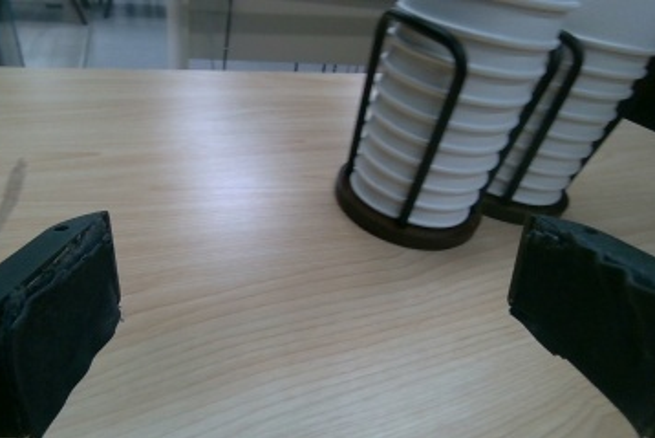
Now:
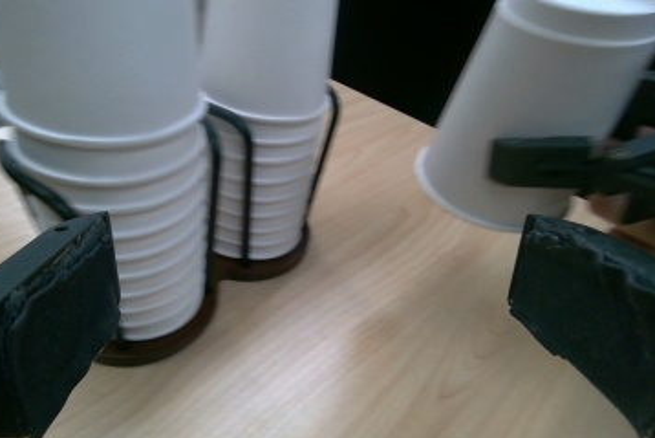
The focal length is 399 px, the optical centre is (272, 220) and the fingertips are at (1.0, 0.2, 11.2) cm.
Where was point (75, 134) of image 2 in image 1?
out of view
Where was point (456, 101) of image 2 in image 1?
out of view
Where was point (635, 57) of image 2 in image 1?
out of view
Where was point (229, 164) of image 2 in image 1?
[547, 94]
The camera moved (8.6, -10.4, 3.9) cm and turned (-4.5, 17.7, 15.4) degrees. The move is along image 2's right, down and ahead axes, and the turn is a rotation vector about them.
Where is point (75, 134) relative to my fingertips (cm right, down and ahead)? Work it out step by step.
Same point in image 1: out of view, so can't triangulate
Depth by eye: about 15.0 cm
Right of the camera = (x - centre x) * depth / focal length = (75 - 272) * 15.0 / 399 = -7.4 cm
Down from the camera = (y - centre y) * depth / focal length = (134 - 220) * 15.0 / 399 = -3.2 cm
Offset = (right, down, depth) - fingertips = (-7.4, -3.2, 15.0) - (1.0, 0.2, 11.2) = (-8.4, -3.4, 3.8) cm
Is that point where the fingertips would close? no
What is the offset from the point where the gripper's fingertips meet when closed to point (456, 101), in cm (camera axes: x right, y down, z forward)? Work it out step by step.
Same point in image 1: out of view, so can't triangulate
Depth by eye: about 21.3 cm
Right of the camera = (x - centre x) * depth / focal length = (456 - 272) * 21.3 / 399 = 9.8 cm
Down from the camera = (y - centre y) * depth / focal length = (101 - 220) * 21.3 / 399 = -6.4 cm
Offset = (right, down, depth) - fingertips = (9.8, -6.4, 21.3) - (1.0, 0.2, 11.2) = (8.8, -6.6, 10.1) cm
Is that point where the fingertips would close? no
